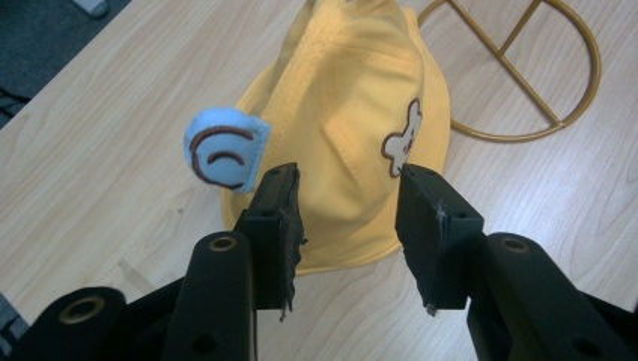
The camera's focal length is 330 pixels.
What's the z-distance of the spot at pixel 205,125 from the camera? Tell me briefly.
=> Depth: 14.6 cm.
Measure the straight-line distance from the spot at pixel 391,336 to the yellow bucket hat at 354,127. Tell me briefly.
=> Roughly 15.6 cm.
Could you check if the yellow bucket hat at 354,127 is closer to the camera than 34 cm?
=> Yes
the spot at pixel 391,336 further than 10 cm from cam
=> Yes
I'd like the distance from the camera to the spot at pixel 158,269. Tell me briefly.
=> Close to 26.4 cm.
